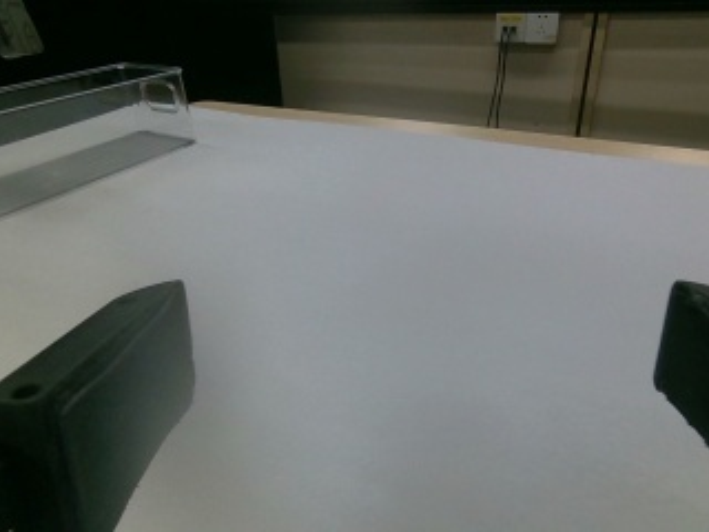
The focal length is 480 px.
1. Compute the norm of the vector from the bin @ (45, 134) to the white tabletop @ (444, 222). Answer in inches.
roughly 12.5 inches
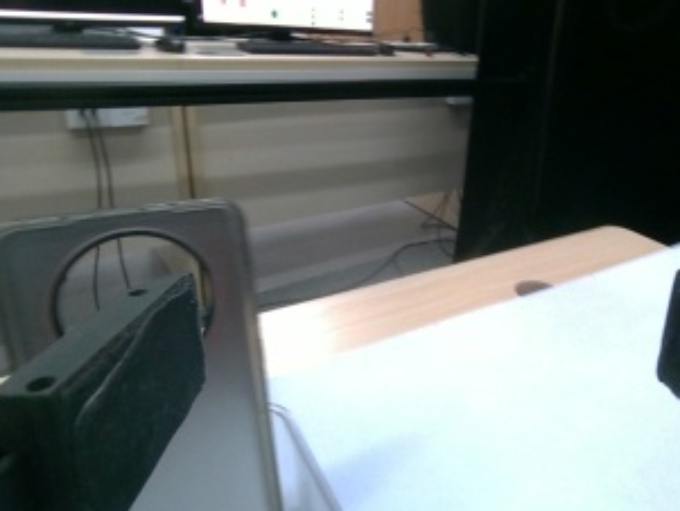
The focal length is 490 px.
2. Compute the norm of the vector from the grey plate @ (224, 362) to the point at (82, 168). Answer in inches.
roughly 47.7 inches
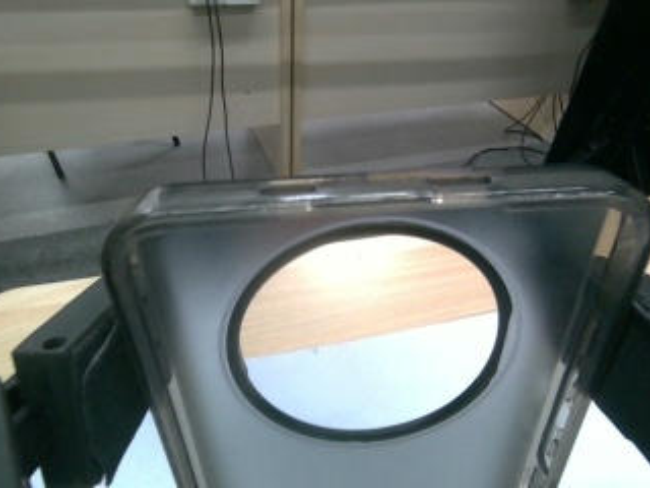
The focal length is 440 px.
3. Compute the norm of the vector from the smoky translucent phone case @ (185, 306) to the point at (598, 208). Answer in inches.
roughly 2.5 inches
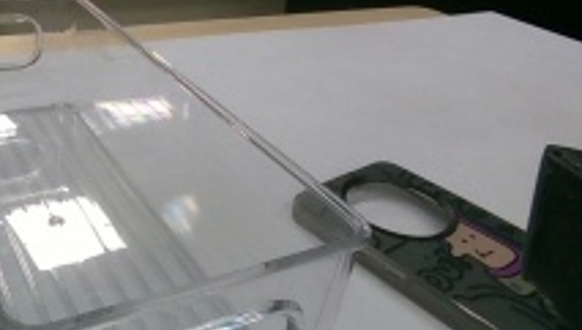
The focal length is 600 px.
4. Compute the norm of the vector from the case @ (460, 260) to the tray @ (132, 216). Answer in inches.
roughly 5.8 inches
